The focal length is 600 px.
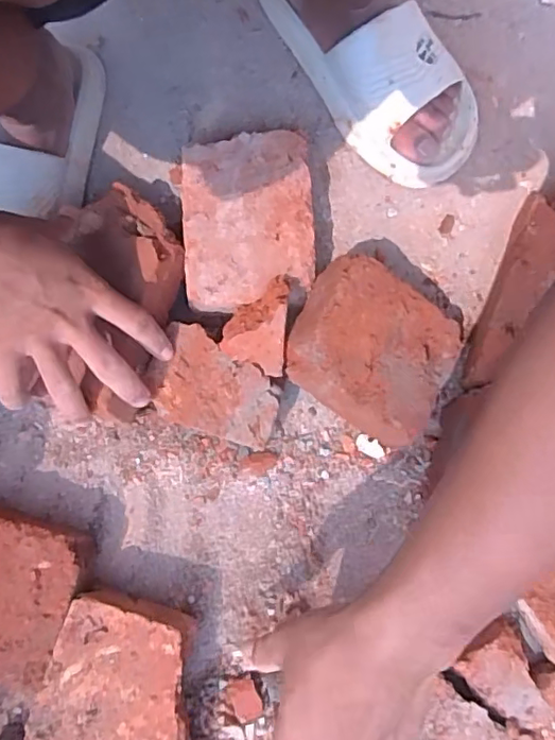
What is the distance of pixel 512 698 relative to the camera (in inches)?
16.84

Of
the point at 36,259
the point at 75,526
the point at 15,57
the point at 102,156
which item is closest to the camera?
the point at 15,57

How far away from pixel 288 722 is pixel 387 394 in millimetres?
217

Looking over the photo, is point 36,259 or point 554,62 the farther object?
point 554,62

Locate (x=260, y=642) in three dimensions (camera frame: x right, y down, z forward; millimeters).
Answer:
(-11, 172, 391)

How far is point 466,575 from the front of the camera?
27.8 centimetres

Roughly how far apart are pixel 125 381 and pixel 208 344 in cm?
7.8

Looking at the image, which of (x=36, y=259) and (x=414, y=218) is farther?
(x=414, y=218)

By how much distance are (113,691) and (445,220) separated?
1.501ft

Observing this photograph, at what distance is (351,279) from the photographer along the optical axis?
0.443m

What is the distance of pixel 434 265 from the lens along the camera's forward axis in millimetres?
537

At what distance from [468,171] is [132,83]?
0.333 m

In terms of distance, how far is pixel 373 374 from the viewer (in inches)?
17.50

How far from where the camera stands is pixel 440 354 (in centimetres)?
48.0

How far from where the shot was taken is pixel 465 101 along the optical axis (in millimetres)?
536

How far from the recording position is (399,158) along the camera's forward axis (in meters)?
0.525

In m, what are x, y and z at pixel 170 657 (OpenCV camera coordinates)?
(-0.074, 0.197, 0.423)

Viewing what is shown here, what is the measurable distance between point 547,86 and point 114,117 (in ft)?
1.366

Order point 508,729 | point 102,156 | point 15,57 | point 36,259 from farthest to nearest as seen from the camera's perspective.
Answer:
point 102,156
point 508,729
point 36,259
point 15,57

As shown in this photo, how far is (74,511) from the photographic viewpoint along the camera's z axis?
0.486m

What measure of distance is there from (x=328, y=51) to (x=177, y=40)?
16.0cm

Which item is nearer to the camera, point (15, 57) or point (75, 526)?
point (15, 57)

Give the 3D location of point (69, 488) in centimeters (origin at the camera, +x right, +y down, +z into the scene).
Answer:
(-16.9, 9.6, 49.0)
